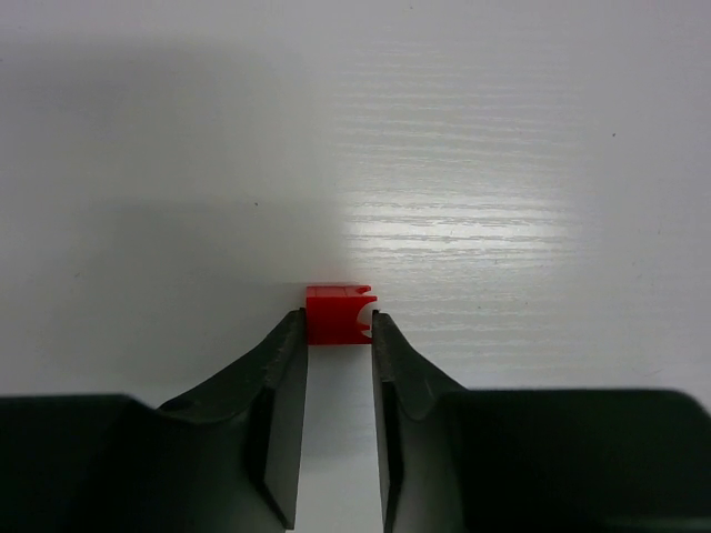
Checking the point at (x=62, y=98) against the point at (x=689, y=80), the farther from the camera turns out to be the point at (x=689, y=80).
Between the point at (x=579, y=287) and the point at (x=442, y=331), the distance is 5.4 cm.
The camera sees the point at (x=579, y=287) at a depth of 16.0 cm.
Comparing the point at (x=226, y=32) and the point at (x=640, y=281), the more distant object is the point at (x=640, y=281).
Of the point at (x=442, y=331) and the point at (x=248, y=88), the one with the larger depth is the point at (x=442, y=331).
